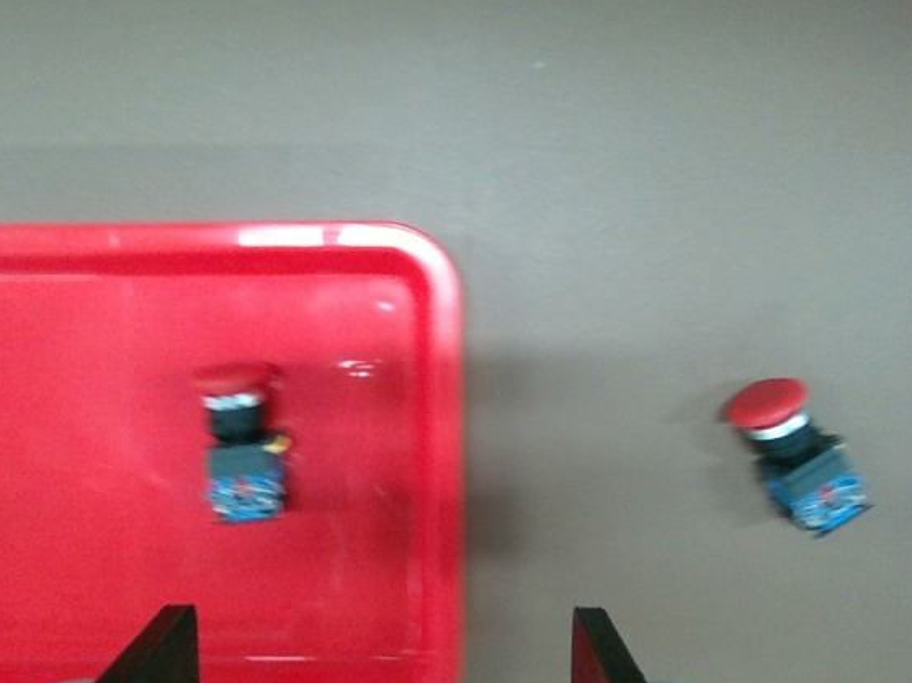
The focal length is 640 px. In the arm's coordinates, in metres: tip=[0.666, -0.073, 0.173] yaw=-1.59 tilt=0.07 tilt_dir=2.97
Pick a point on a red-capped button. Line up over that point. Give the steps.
Red-capped button: at (768, 402)
Spot straight below the gripper: (411, 443)
Offset right in the picture ~ 0.182 m
Offset up in the picture ~ 0.023 m
Picture right, in the arm's axes = (cos(yaw), sin(yaw)) = (cos(-1.59), sin(-1.59)) = (-0.019, -1.000)
Picture up, in the arm's axes = (-sin(yaw), cos(yaw)) = (1.000, -0.019)
Move = offset right * picture right + offset up * picture up = 0.182 * (-0.019, -1.000) + 0.023 * (1.000, -0.019) = (0.020, -0.182) m
Goal = tip + move = (0.666, -0.073) + (0.020, -0.182) = (0.686, -0.255) m
Distance to move = sqrt(0.020**2 + (-0.182)**2) = 0.183 m
Lined up already (within 0.02 m)? 0.183 >= 0.02, so no
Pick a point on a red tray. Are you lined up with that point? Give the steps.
Red tray: at (56, 520)
Spot straight below the gripper: (411, 443)
Offset right in the picture ~ -0.198 m
Offset up in the picture ~ -0.041 m
Picture right, in the arm's axes = (cos(yaw), sin(yaw)) = (cos(-1.59), sin(-1.59)) = (-0.019, -1.000)
Picture up, in the arm's axes = (-sin(yaw), cos(yaw)) = (1.000, -0.019)
Move = offset right * picture right + offset up * picture up = -0.198 * (-0.019, -1.000) + (-0.041) * (1.000, -0.019) = (-0.037, 0.199) m
Goal = tip + move = (0.666, -0.073) + (-0.037, 0.199) = (0.629, 0.126) m
Distance to move = sqrt((-0.037)**2 + 0.199**2) = 0.202 m
Lined up (within 0.02 m)? 0.202 >= 0.02, so no
